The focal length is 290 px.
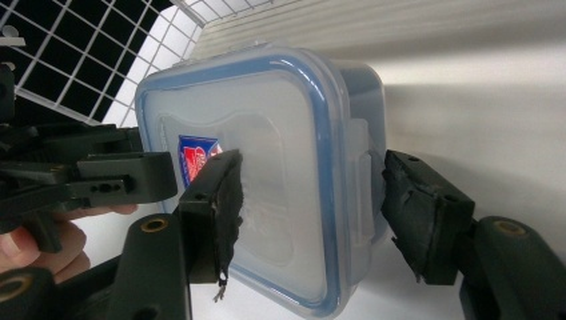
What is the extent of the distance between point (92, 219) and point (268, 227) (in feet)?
1.119

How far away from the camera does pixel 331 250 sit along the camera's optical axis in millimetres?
81

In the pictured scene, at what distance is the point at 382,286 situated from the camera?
0.433 feet

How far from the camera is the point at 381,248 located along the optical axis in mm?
138

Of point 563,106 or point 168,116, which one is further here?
point 168,116

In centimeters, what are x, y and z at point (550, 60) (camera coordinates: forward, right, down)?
(11.4, 10.6, -3.9)

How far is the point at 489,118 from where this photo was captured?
120 mm

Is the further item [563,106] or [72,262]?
[72,262]

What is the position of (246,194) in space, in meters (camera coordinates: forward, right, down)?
(0.102, -0.013, 0.012)

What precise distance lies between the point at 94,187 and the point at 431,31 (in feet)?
0.611

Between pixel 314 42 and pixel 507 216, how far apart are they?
0.157m

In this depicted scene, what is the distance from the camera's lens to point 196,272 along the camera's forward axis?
70 millimetres

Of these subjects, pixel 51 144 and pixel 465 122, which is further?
pixel 51 144

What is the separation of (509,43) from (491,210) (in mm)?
75

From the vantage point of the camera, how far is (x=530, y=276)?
5.1 centimetres

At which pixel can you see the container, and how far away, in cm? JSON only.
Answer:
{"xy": [267, 166], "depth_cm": 9.1}

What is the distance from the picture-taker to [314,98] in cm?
7.3

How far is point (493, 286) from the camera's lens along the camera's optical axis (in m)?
0.054
